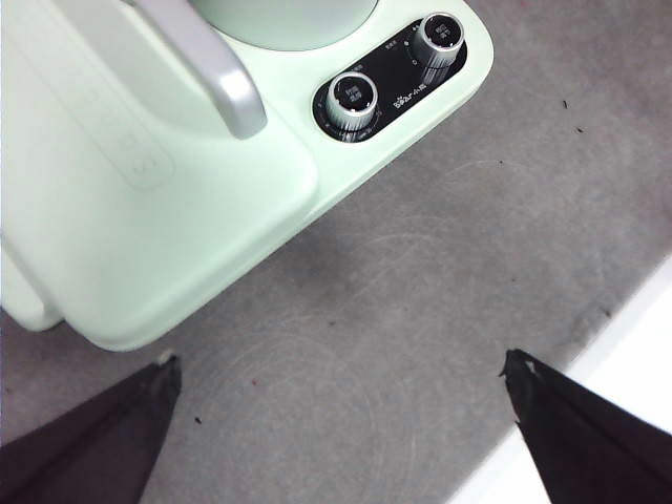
- excess range of the point at [630, 252] relative to the point at [170, 471] (centimetres): 8.5
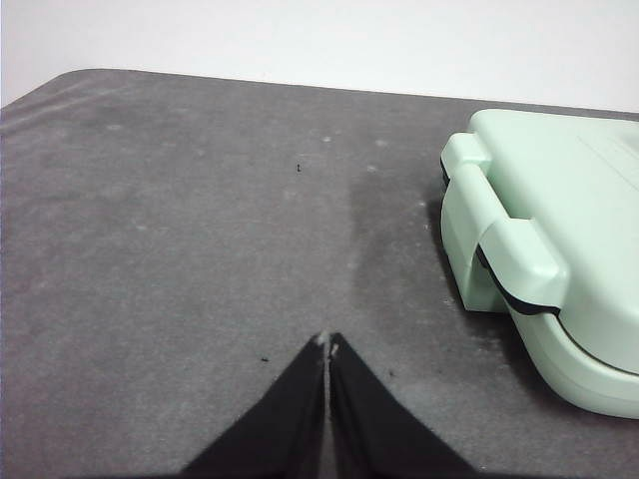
- excess range of the point at [296, 132] relative to the point at [423, 283] (centimetres): 20.6
